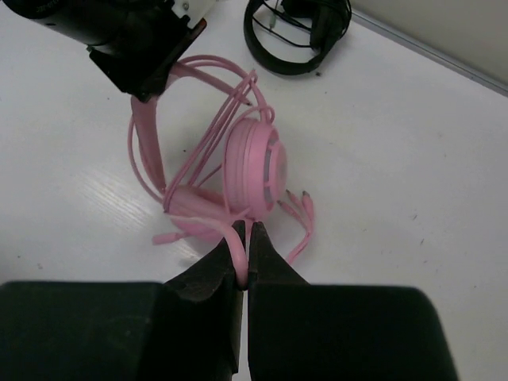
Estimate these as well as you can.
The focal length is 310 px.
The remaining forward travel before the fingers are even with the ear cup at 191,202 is thirteen centimetres.
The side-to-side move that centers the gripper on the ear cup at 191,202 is seven centimetres to the left.
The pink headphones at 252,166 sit fifteen centimetres from the gripper's fingertips.
